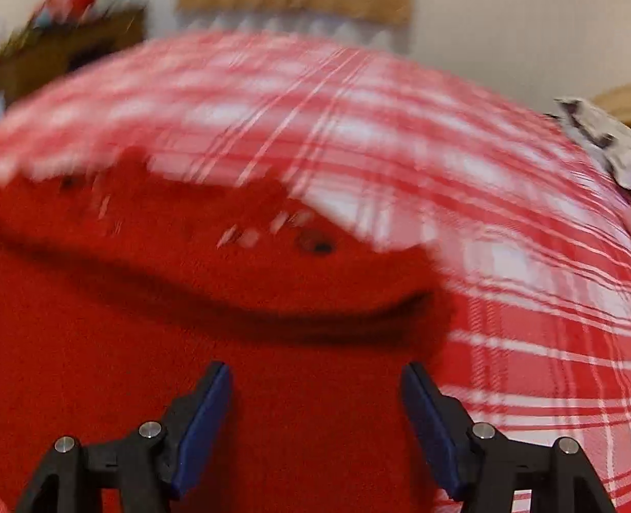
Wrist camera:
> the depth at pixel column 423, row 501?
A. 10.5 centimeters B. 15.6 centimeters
A. 10.5 centimeters
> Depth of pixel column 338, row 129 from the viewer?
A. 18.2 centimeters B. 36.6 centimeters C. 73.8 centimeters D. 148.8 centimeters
B. 36.6 centimeters
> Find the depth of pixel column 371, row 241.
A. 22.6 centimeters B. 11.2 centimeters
A. 22.6 centimeters
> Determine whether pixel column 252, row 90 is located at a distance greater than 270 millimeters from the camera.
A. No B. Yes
B. Yes
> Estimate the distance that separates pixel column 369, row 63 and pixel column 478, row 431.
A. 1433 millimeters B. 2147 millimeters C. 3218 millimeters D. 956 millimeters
D. 956 millimeters
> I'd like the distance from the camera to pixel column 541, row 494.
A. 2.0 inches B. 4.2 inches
A. 2.0 inches
